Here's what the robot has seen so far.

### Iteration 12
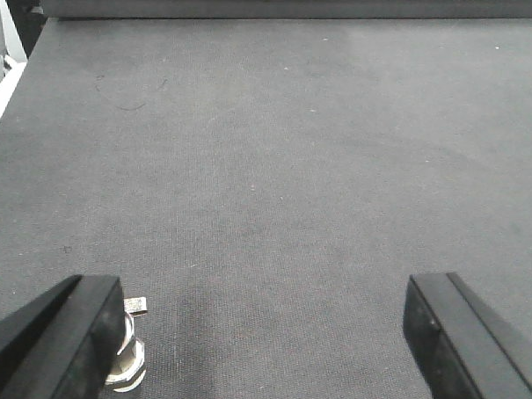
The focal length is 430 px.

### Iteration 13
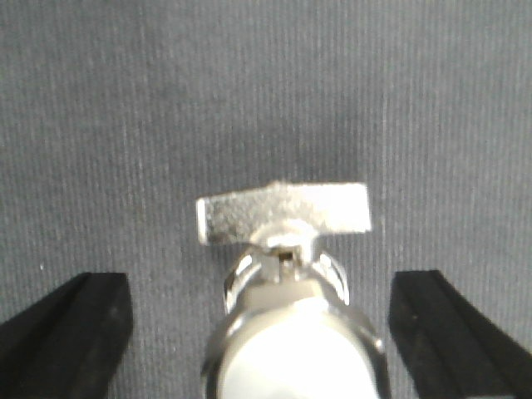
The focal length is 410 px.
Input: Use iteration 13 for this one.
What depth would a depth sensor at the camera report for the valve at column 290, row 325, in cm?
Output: 8.3 centimeters
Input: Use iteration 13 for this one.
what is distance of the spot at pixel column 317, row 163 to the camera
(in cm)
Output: 15.2 centimeters
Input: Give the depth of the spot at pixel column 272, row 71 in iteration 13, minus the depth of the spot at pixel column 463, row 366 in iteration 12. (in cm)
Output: 6.6 centimeters
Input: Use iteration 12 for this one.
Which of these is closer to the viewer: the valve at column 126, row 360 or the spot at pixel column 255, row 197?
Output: the valve at column 126, row 360
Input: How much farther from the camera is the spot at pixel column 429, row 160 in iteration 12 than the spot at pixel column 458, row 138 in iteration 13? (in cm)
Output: 41.5 centimeters
